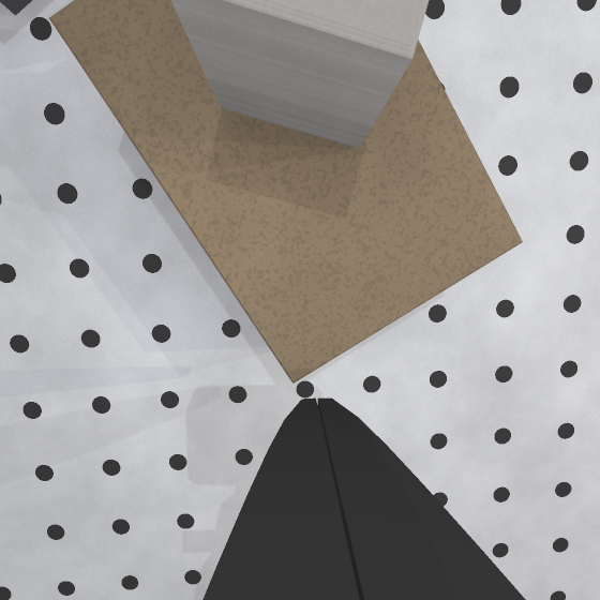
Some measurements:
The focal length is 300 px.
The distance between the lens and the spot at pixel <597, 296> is 16.5 cm.
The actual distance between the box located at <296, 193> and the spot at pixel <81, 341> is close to 14.1 cm.
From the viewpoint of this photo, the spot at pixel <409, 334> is 16.5 cm away.
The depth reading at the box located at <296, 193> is 10.4 cm.
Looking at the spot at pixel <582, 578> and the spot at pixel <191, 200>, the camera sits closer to the spot at pixel <191, 200>.
